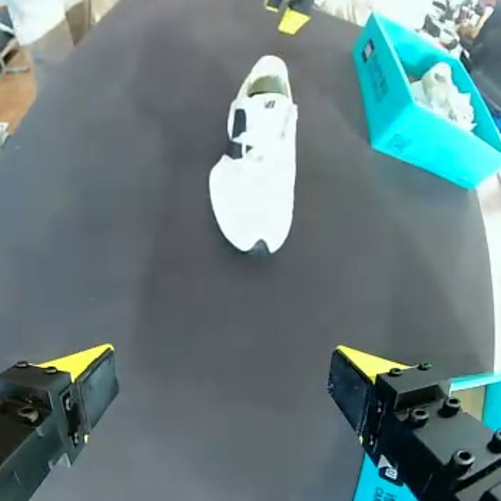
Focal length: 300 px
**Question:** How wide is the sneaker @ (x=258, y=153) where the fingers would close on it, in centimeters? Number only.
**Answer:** 9.3

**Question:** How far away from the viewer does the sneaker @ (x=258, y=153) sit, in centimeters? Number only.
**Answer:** 35.8

